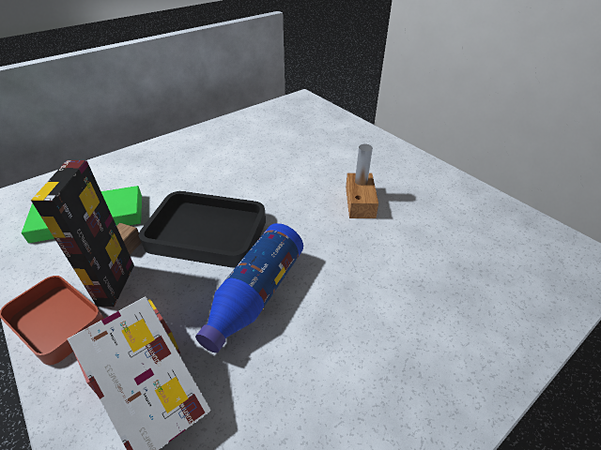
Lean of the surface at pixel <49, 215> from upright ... 0°
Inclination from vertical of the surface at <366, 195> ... 90°
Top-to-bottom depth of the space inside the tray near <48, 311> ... 2.0cm
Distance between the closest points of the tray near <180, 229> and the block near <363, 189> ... 13.0cm
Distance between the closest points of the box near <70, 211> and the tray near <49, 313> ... 0.4cm
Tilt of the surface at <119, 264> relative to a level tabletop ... 90°
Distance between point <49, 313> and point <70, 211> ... 16.5cm
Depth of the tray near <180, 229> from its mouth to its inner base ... 1.7cm
